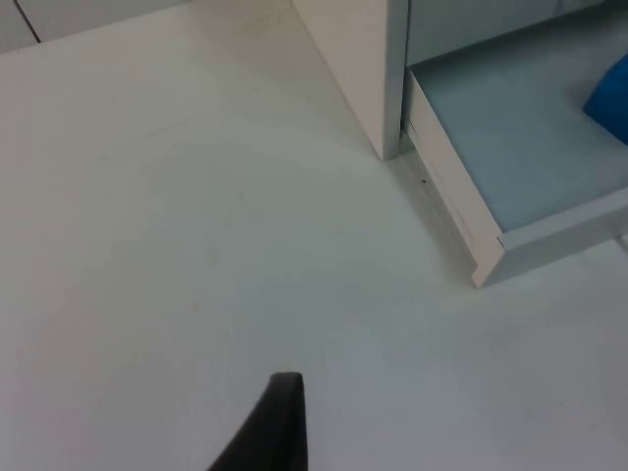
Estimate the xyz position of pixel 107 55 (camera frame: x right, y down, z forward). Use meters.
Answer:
(-0.209, -0.189, 0.602)

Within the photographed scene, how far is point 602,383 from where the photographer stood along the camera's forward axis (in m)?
0.406

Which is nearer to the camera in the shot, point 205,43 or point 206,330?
point 206,330

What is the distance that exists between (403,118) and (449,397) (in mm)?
220

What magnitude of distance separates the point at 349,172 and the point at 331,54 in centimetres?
11.9

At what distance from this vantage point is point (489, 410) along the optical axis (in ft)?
1.319

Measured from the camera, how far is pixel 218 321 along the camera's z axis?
44.8 cm

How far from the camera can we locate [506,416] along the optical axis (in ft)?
1.311

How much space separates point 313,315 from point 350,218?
9.0cm

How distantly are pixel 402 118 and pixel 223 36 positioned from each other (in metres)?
0.228

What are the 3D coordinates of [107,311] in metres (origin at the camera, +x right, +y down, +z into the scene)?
(-0.159, 0.050, 0.459)

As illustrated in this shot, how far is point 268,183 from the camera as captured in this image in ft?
1.671

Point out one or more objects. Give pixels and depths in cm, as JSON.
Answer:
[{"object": "white table", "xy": [197, 246], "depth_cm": 48.3}]

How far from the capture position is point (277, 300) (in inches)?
17.86

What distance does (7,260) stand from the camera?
0.488 m

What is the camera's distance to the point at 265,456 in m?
0.087

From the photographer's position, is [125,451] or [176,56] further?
[176,56]

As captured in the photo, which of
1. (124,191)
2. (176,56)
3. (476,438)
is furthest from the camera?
(176,56)
